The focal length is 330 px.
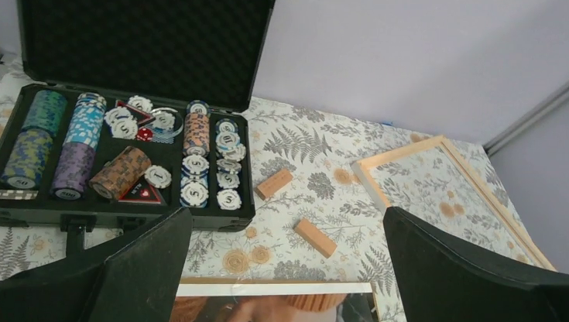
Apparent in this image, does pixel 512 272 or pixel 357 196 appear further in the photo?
pixel 357 196

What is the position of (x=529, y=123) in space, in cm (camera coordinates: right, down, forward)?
(65.3, -10.0, 86.2)

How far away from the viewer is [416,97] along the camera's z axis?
0.772 m

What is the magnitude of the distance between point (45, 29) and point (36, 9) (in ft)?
0.084

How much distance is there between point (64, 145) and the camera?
0.445 metres

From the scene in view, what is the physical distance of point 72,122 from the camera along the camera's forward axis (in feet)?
1.534

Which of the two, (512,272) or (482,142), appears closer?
(512,272)

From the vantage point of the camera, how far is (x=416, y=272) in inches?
4.32

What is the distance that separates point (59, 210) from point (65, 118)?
150 mm

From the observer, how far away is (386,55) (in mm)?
665

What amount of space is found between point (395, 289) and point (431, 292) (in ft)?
1.712

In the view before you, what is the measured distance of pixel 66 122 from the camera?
0.476 meters

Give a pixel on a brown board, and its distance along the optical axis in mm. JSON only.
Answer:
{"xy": [274, 279], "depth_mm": 500}

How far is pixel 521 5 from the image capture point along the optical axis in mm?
602

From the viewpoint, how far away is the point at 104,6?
46.6 centimetres

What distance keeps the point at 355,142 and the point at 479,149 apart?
431 mm

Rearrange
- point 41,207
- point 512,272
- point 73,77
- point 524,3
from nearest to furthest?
point 512,272, point 41,207, point 73,77, point 524,3

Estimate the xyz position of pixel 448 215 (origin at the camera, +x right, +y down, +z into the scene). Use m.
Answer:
(0.364, 0.121, 0.720)
